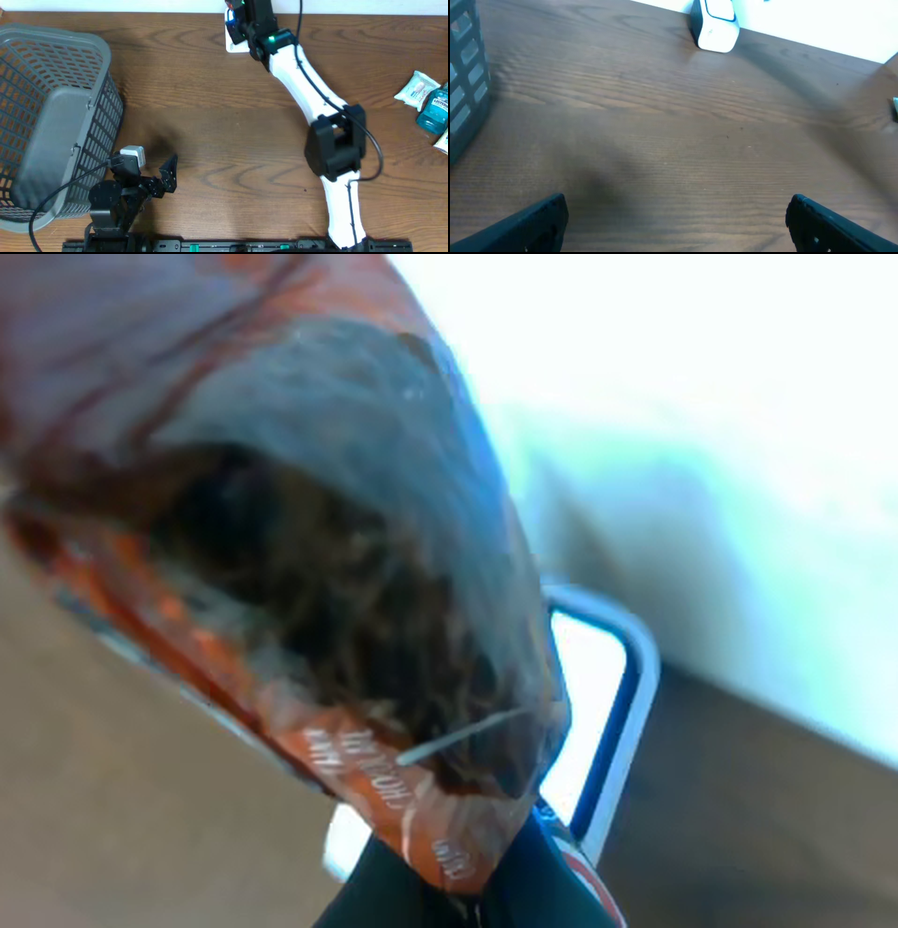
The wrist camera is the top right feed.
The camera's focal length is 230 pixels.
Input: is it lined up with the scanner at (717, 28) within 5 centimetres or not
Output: Nope
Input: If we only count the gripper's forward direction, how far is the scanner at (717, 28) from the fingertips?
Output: Still 16.9 inches.
